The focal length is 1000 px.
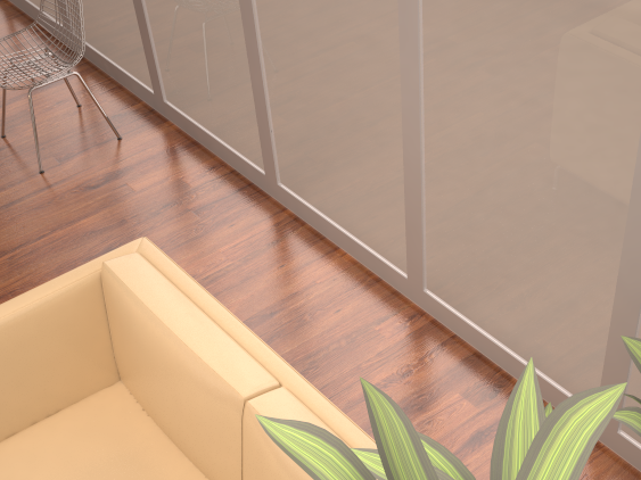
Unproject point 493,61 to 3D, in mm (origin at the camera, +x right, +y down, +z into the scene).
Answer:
(533, -542, 3141)

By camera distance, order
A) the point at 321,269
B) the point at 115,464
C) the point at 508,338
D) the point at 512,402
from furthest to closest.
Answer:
the point at 321,269
the point at 508,338
the point at 115,464
the point at 512,402

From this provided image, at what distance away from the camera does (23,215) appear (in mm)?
4915

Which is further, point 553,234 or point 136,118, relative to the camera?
point 136,118

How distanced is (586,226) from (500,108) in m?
0.46

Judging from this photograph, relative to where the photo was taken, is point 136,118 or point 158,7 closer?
point 158,7

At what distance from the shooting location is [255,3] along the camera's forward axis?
4198 millimetres

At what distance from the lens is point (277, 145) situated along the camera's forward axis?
15.0 ft

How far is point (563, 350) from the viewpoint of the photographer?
346cm

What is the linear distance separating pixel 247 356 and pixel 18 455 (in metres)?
0.87

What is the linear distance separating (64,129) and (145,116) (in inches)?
16.8

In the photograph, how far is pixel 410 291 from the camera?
4150 mm

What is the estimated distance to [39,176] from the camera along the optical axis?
5170 mm

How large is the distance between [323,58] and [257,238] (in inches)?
39.7

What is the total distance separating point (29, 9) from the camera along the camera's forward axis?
21.4 ft

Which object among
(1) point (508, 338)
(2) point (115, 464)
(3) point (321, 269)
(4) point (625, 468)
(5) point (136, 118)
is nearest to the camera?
(2) point (115, 464)

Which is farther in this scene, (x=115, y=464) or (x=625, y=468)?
(x=625, y=468)

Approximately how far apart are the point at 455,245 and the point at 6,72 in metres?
2.56

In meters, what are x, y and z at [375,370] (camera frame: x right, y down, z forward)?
(0.21, 0.51, 3.90)

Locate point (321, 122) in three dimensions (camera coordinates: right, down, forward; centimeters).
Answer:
(1, -47, 417)

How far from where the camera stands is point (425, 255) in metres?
3.95

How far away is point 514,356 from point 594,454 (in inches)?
18.9

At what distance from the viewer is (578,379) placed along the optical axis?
3452 mm
